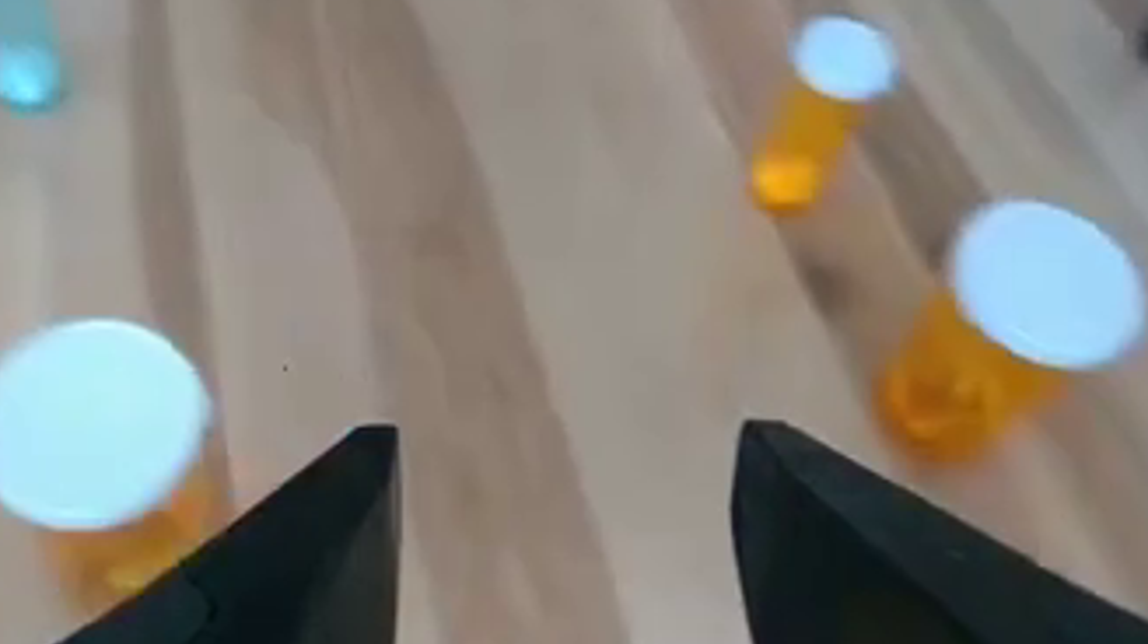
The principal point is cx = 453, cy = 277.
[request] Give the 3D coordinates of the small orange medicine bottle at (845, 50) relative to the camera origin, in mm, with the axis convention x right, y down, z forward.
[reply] 108, -64, 322
